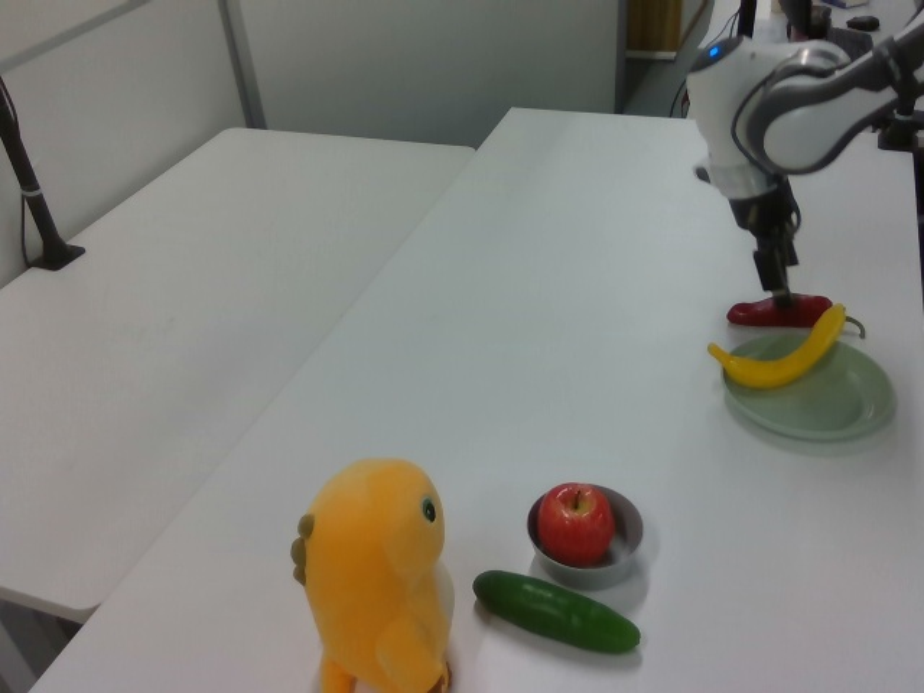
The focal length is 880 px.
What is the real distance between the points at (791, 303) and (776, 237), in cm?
9.7
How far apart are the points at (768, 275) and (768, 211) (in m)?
0.08
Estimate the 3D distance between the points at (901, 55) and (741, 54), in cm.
18.5
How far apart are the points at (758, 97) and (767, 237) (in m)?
0.18
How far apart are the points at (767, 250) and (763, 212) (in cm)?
4.7
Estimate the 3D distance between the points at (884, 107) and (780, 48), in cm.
16.0
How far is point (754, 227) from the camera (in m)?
1.11
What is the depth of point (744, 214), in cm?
110.8
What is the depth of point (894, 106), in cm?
88.1
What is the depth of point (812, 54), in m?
0.97
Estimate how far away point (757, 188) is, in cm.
106.9
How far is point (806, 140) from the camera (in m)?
0.92
